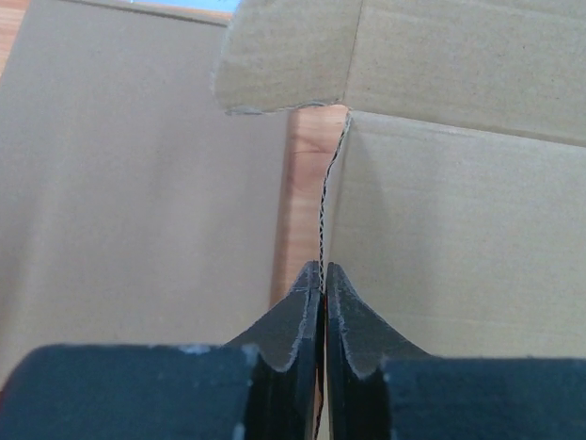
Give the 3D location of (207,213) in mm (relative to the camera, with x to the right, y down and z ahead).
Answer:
(-52, -4, 254)

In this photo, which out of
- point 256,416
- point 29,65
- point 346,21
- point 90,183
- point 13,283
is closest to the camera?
point 256,416

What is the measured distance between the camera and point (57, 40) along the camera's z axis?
286mm

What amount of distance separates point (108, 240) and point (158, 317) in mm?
54

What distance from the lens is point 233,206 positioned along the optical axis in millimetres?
257

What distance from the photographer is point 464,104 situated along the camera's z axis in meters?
0.151

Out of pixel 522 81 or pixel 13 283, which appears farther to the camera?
pixel 13 283

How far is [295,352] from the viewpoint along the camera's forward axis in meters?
0.072

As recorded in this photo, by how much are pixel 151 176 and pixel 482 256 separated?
0.644ft

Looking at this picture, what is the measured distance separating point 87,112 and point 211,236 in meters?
0.116

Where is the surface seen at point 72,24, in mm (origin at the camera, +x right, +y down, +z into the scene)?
(-151, -134, 291)

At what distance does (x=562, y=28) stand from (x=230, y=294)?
0.658 ft

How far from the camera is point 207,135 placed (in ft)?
0.894

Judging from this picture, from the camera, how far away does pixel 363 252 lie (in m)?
0.160

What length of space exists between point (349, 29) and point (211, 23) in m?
0.196

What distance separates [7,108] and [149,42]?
9.8 cm

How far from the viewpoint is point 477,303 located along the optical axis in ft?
0.538

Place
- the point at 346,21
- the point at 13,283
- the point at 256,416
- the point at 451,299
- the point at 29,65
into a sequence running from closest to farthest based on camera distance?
the point at 256,416 → the point at 346,21 → the point at 451,299 → the point at 13,283 → the point at 29,65

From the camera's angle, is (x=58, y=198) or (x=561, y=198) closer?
(x=561, y=198)

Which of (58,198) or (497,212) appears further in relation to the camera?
(58,198)

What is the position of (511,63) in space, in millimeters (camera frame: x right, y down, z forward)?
(81, -58, 145)

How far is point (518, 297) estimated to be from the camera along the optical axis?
0.537 ft

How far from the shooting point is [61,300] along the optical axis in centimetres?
23.1
